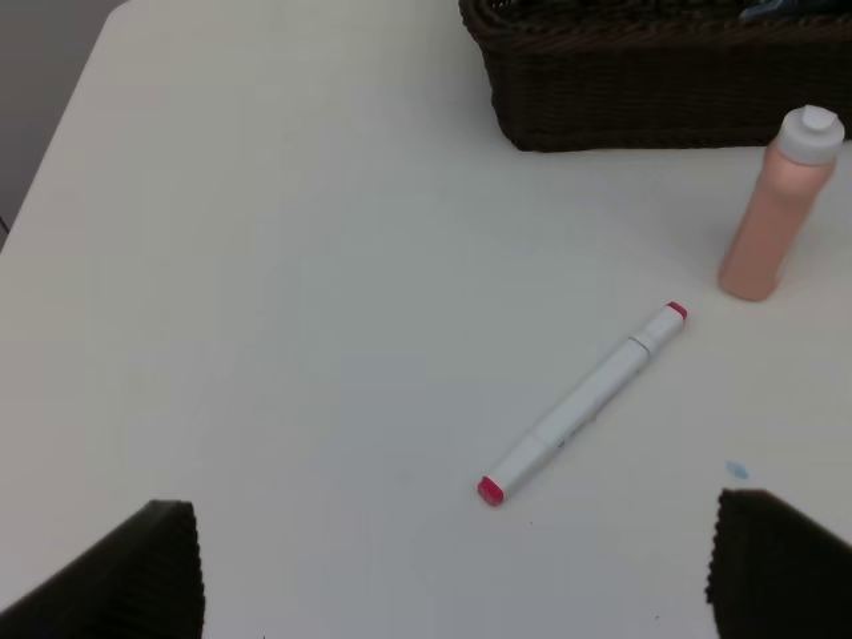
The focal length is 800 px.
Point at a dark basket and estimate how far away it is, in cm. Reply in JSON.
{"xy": [638, 81], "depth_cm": 44.9}
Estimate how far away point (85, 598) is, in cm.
9.0
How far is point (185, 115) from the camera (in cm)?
55.1
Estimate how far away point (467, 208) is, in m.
0.485
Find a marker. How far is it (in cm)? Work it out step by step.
Position in the image: (583, 404)
Edges: (571, 391), (593, 414)
Span in the image = √((593 - 571)² + (414 - 391)²) = 32 px
Physical span ≈ 1.5 cm
Distance = focal length × physical span / span in the image = 800 × 1.5 / 32 = 37.5 cm
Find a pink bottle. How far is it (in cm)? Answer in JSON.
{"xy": [779, 208], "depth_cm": 37.4}
